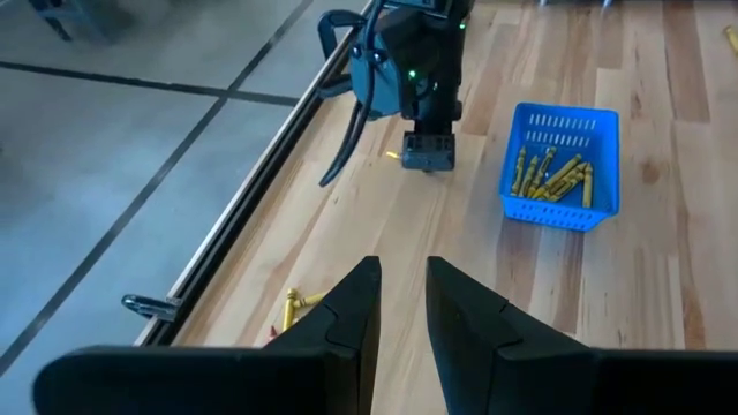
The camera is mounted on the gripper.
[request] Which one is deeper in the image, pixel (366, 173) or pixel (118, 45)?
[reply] Pixel (118, 45)
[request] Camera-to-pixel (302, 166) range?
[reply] About 55 cm
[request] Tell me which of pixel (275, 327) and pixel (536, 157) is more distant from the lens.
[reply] Pixel (536, 157)
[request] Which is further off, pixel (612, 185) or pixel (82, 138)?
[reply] Pixel (82, 138)
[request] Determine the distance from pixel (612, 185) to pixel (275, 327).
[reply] About 39 cm
